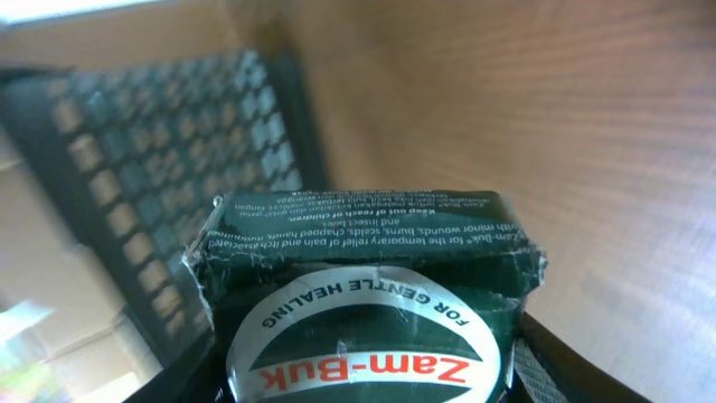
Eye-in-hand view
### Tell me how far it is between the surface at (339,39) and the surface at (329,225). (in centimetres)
28.1 centimetres

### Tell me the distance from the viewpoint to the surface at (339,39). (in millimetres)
308 millimetres

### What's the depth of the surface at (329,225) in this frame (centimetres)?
6.5 centimetres

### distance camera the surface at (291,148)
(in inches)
17.4 inches

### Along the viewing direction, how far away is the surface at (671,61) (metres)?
0.112 metres

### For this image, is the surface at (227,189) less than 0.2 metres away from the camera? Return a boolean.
false

